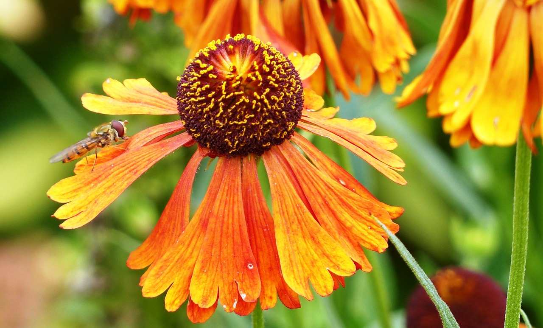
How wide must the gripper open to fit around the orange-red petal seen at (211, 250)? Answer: roughly 11 mm
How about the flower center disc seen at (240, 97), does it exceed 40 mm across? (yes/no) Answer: no
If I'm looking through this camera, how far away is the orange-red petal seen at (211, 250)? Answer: roughly 114 mm
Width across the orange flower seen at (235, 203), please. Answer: roughly 44 mm
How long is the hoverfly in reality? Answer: roughly 13 mm
